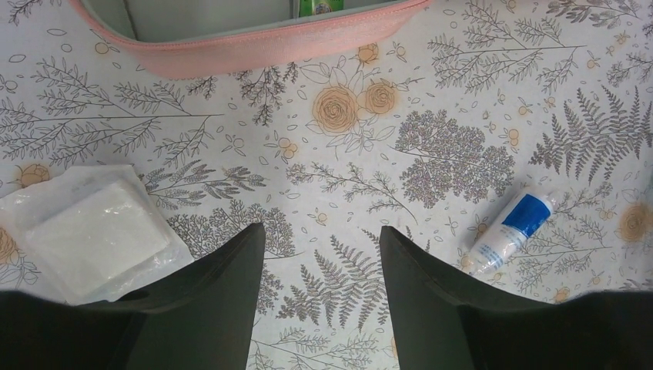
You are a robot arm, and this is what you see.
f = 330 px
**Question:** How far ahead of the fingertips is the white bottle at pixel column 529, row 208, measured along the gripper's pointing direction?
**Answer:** The approach-axis offset between the TCP and the white bottle is 10.0 centimeters.

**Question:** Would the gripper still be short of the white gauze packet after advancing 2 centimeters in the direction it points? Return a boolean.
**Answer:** True

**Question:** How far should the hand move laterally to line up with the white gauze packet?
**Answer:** The lateral move that lines the hand up with the white gauze packet is 17.5 centimeters left.

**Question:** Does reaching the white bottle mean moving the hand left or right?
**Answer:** In the photo, the white bottle is found to the right of the gripper.

